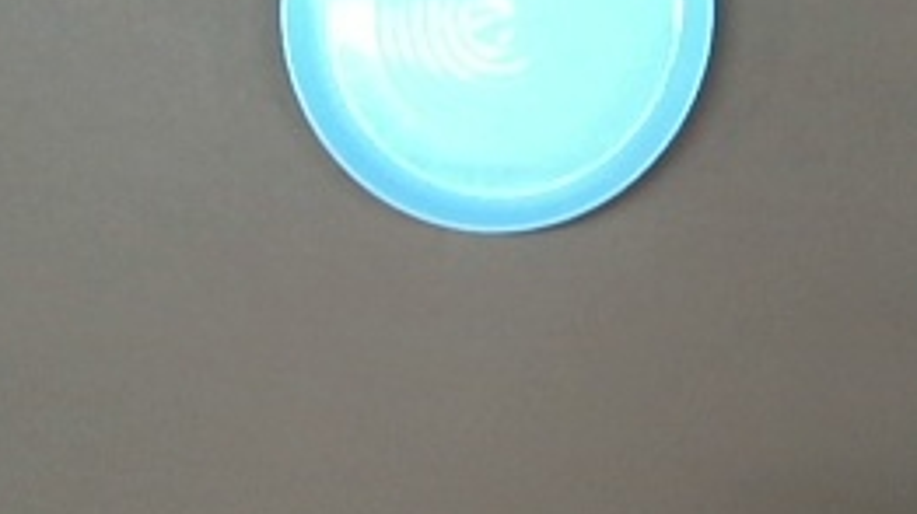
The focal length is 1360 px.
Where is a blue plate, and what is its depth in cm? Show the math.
Position in the image: (495, 12)
Opposite edges: (278, 10), (719, 10)
Span in the image = 719 - 278 = 441 px
Real span: about 18.9 cm
Distance from the camera = focal length * real span / span in the image = 1360 * 18.9 / 441 = 58.3 cm
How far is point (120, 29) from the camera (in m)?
0.611
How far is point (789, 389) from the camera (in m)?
0.603
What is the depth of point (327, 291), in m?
0.619
